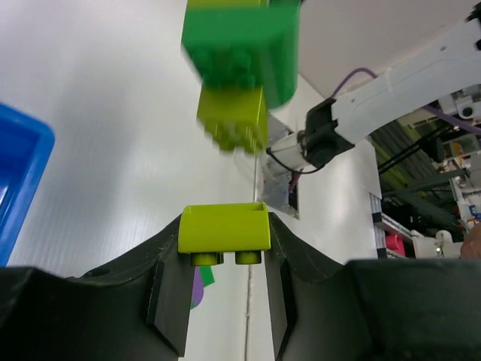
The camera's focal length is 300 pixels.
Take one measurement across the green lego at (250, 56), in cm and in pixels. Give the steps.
Actual size ≈ 5.0 cm
Opposite edges: (189, 56), (297, 56)
Size in pixels = 297 − 189 = 108 px
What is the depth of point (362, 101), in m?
0.41
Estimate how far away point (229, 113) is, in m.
0.14
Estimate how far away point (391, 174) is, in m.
3.65
